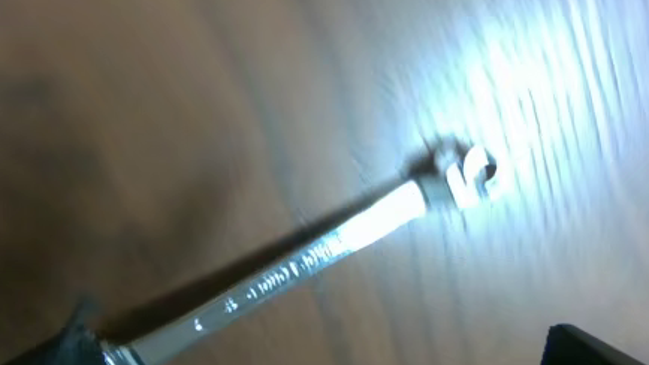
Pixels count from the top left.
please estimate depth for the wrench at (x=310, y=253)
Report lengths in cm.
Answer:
It's roughly 16.3cm from the lens.
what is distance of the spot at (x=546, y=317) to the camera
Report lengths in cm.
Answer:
Estimated at 20.3cm.
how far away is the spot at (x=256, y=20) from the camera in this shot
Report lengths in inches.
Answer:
5.9in.
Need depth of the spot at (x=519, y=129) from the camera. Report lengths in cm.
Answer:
18.0cm from the camera.
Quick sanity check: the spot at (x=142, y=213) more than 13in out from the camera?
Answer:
no
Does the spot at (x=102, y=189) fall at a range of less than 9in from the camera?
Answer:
yes
